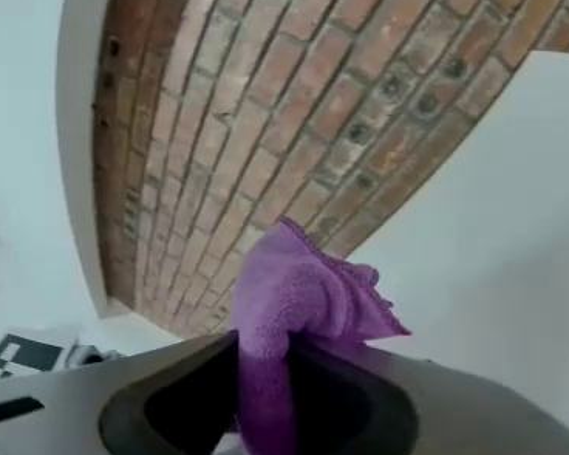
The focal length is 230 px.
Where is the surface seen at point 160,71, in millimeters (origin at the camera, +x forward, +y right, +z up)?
(364, -239, 306)

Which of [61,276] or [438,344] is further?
[61,276]

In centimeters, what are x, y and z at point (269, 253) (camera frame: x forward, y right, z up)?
(11.8, -0.7, -1.3)

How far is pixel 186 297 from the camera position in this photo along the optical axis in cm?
83.5

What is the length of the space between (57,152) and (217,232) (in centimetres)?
42.2

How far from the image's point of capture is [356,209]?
1.517 feet

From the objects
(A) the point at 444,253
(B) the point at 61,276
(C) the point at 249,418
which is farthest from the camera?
(B) the point at 61,276

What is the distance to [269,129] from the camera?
40.2 cm

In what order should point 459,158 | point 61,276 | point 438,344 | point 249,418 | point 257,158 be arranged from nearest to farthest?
point 249,418 < point 438,344 < point 459,158 < point 257,158 < point 61,276

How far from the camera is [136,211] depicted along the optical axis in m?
0.611

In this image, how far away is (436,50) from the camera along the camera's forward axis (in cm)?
27.1

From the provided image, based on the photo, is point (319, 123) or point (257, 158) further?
point (257, 158)

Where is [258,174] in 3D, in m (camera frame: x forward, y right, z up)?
(0.462, -0.051, 0.108)

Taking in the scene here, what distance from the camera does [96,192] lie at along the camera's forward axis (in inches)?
23.86

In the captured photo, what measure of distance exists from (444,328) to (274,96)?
1.374ft

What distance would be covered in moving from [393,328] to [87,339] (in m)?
1.442

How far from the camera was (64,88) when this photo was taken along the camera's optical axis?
0.282m

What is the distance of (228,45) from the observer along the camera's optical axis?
324mm

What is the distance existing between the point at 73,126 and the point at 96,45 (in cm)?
17.6

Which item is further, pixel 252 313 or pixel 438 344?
pixel 438 344

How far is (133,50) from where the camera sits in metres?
0.340

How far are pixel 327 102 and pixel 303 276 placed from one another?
0.347 metres

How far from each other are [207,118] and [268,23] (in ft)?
0.665
